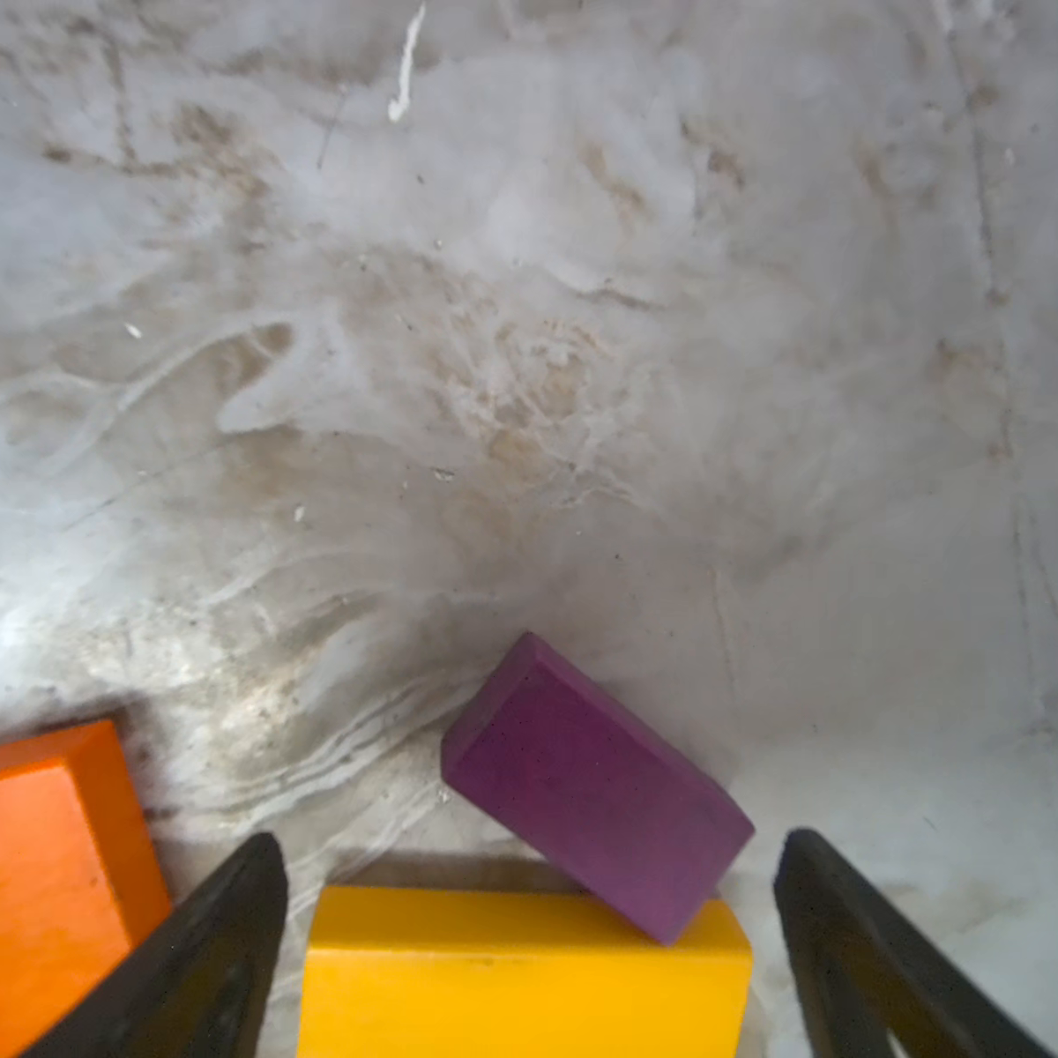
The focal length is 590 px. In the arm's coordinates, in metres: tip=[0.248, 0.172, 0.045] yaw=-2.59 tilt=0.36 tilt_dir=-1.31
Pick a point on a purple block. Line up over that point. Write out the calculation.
Purple block: pixel (593, 786)
Spot straight below the gripper: (530, 804)
Gap right in the image ~ 0.012 m
Gap up in the image ~ 0.003 m
Image right, in the arm's axes = (cos(yaw), sin(yaw)) = (cos(-2.59), sin(-2.59)) = (-0.852, -0.524)
Image up, in the arm's axes = (-sin(yaw), cos(yaw)) = (0.524, -0.852)
Move = gap right * image right + gap up * image up = 0.012 * (-0.852, -0.524) + 0.003 * (0.524, -0.852) = (-0.009, -0.009) m
New position = tip + move = (0.248, 0.172) + (-0.009, -0.009) = (0.239, 0.163) m
Distance to move = sqrt((-0.009)**2 + (-0.009)**2) = 0.013 m
Lined up before the move (within 0.02 m)? 0.013 < 0.02, so yes
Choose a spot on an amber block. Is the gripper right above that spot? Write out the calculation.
Amber block: pixel (527, 972)
Spot straight below the gripper: (530, 804)
Gap right in the image ~ 0.001 m
Gap up in the image ~ -0.033 m
Image right, in the arm's axes = (cos(yaw), sin(yaw)) = (cos(-2.59), sin(-2.59)) = (-0.852, -0.524)
Image up, in the arm's axes = (-sin(yaw), cos(yaw)) = (0.524, -0.852)
Move = gap right * image right + gap up * image up = 0.001 * (-0.852, -0.524) + (-0.033) * (0.524, -0.852) = (-0.018, 0.028) m
New position = tip + move = (0.248, 0.172) + (-0.018, 0.028) = (0.230, 0.200) m
Distance to move = sqrt((-0.018)**2 + 0.028**2) = 0.033 m
Lined up (within 0.02 m)? 0.033 >= 0.02, so no
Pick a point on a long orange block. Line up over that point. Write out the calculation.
Long orange block: pixel (29, 870)
Spot straight below the gripper: (530, 804)
Gap right in the image ~ -0.086 m
Gap up in the image ~ -0.006 m
Image right, in the arm's axes = (cos(yaw), sin(yaw)) = (cos(-2.59), sin(-2.59)) = (-0.852, -0.524)
Image up, in the arm's axes = (-sin(yaw), cos(yaw)) = (0.524, -0.852)
Move = gap right * image right + gap up * image up = -0.086 * (-0.852, -0.524) + (-0.006) * (0.524, -0.852) = (0.070, 0.050) m
New position = tip + move = (0.248, 0.172) + (0.070, 0.050) = (0.318, 0.222) m
Distance to move = sqrt(0.070**2 + 0.050**2) = 0.086 m
Lined up before the move (within 0.02 m)? 0.086 >= 0.02, so no
